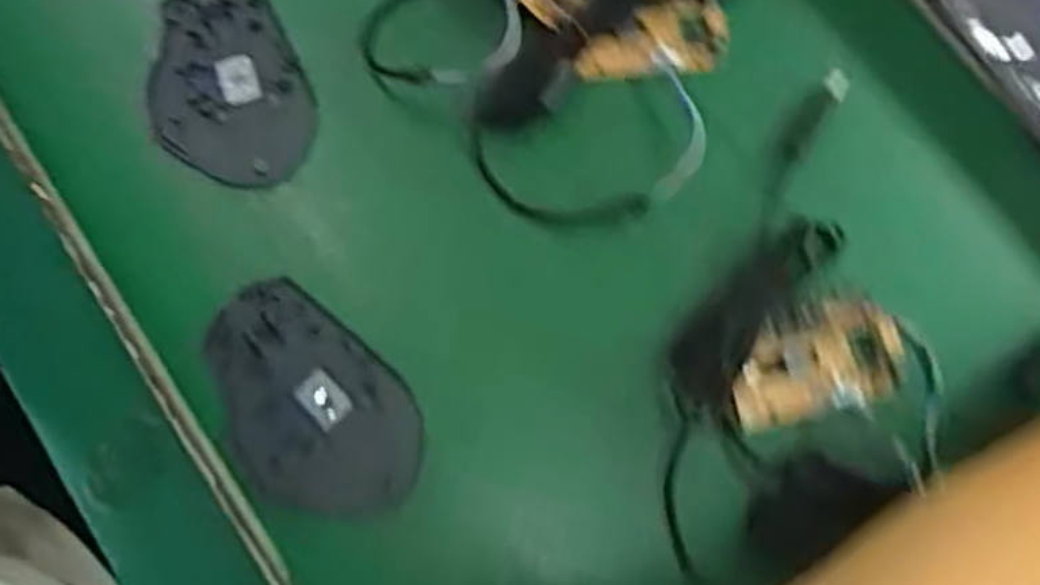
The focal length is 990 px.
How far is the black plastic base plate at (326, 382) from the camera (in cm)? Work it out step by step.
Edge pixels: (289, 278), (289, 508)
Actual size ≈ 9.9 cm
Apparent size = 508 - 278 = 230 px
Distance from the camera = focal length × actual size / apparent size = 990 × 9.9 / 230 = 42.6 cm
